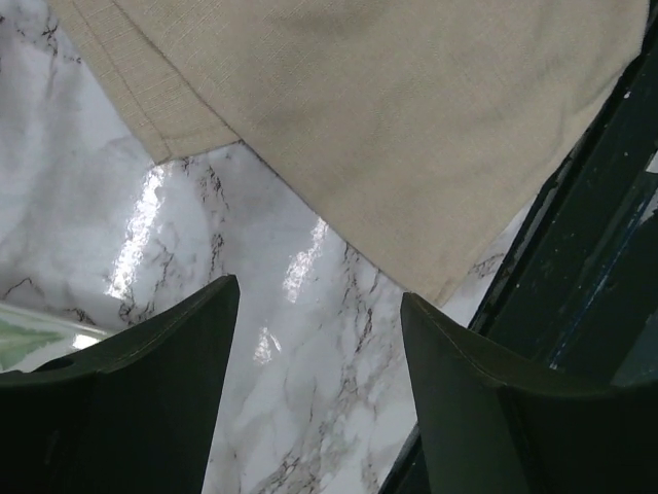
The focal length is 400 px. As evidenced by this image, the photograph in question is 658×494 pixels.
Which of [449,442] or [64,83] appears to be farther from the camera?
[64,83]

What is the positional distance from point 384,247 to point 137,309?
142mm

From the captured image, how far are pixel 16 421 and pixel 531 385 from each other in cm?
7.3

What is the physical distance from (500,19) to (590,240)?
0.158 m

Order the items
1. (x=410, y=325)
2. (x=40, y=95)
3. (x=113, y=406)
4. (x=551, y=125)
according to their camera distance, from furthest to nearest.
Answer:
(x=551, y=125)
(x=40, y=95)
(x=410, y=325)
(x=113, y=406)

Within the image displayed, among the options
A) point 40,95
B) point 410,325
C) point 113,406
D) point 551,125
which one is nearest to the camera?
point 113,406

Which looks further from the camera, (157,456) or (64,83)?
(64,83)

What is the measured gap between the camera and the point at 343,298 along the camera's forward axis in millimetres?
243

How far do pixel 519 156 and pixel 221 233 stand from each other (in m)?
0.183

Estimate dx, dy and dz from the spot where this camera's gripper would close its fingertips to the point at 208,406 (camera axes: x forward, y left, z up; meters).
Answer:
(-0.027, 0.031, -0.028)

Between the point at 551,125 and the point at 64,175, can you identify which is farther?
the point at 551,125

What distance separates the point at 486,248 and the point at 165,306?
7.75 inches

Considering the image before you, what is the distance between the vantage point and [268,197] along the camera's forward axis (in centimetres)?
21.6

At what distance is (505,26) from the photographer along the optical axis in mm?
221

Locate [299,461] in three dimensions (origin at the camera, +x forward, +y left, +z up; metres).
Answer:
(0.268, 0.022, -0.141)

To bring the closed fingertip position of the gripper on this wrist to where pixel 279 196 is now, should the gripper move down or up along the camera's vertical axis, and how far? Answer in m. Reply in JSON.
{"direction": "up", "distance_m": 0.049}

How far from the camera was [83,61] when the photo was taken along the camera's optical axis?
18.1cm

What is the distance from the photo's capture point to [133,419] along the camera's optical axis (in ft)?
0.252

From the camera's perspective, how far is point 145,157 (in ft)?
0.647

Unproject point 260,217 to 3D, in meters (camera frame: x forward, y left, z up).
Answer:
(0.218, 0.038, 0.018)

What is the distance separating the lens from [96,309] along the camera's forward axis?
8.30 inches

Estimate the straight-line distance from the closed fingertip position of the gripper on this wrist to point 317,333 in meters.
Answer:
0.101

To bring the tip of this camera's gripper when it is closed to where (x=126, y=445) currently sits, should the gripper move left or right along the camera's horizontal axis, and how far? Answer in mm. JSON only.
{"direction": "left", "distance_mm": 32}

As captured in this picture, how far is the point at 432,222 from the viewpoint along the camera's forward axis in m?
0.243

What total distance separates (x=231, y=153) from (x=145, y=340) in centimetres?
13.2

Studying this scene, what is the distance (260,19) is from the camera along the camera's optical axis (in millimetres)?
192

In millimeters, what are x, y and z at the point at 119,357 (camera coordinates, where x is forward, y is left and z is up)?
(85, 45, -23)
